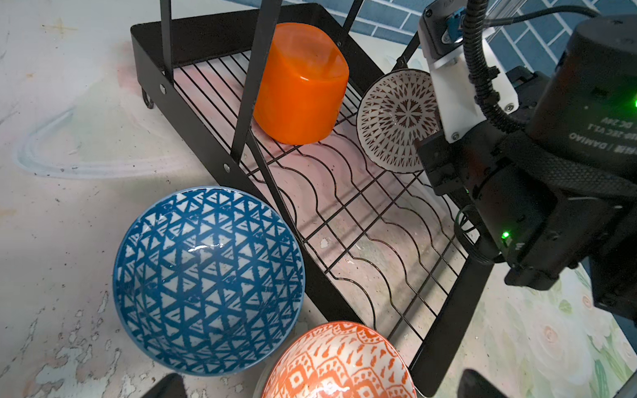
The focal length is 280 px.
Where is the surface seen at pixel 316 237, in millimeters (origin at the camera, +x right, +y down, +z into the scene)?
(-3, 43, 317)

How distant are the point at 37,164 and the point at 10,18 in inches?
6.94

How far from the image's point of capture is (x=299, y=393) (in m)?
0.210

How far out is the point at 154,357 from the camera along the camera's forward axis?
145 millimetres

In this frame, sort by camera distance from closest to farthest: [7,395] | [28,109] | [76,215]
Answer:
[7,395], [76,215], [28,109]

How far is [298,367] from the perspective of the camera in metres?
0.206

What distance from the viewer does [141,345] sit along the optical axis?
0.474ft

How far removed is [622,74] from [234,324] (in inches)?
9.36

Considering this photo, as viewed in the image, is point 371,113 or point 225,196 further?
point 371,113

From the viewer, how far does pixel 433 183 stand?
252mm

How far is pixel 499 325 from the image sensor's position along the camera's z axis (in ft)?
1.240

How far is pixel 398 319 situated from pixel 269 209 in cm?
20.1

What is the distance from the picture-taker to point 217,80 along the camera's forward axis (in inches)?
14.46

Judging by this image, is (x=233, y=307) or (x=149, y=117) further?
(x=149, y=117)

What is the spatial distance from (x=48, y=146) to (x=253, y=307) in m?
0.239

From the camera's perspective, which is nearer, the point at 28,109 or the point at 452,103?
the point at 452,103

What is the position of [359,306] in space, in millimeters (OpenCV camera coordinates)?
(46, 112, 299)

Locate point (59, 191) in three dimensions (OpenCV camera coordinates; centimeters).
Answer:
(-22.8, -0.6, 24.8)

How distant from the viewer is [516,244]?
148mm

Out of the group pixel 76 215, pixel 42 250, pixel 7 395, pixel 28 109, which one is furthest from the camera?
pixel 28 109

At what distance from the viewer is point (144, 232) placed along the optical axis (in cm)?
17.8

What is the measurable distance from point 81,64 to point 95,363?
0.291 meters

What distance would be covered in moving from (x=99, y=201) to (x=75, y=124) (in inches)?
3.31
